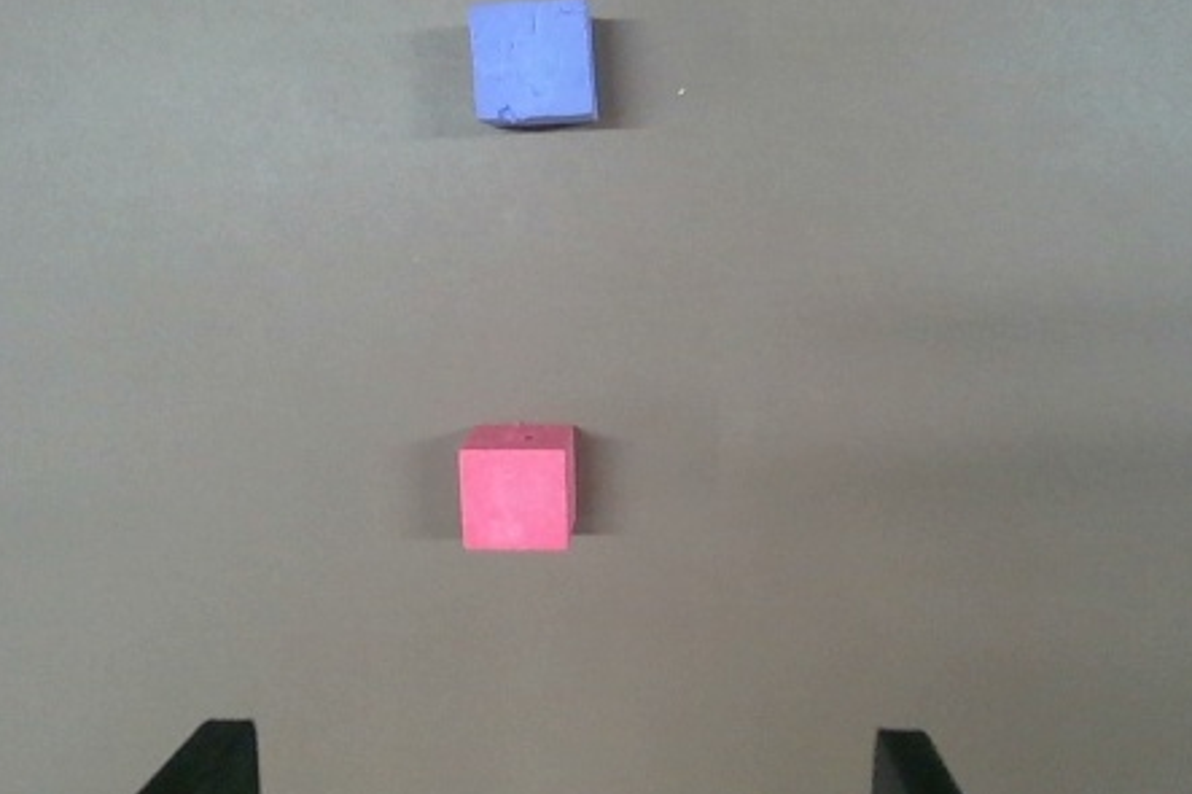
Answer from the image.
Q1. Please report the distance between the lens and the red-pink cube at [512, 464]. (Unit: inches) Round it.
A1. approximately 23 inches

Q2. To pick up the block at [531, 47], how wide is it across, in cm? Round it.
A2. approximately 6 centimetres

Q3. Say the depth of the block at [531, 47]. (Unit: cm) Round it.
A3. approximately 54 centimetres

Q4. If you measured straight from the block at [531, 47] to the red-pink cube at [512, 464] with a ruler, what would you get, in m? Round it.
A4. approximately 0.22 metres

